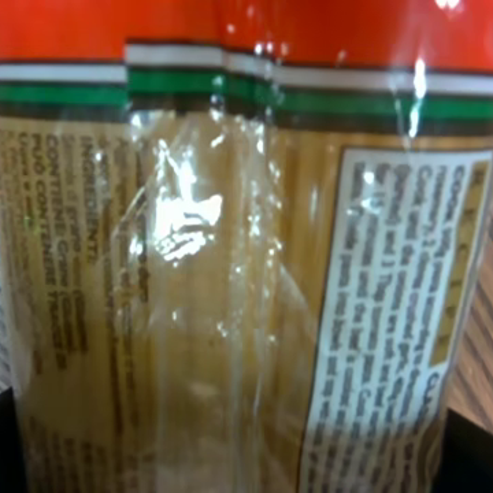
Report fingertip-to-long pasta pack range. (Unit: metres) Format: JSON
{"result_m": 0.061}
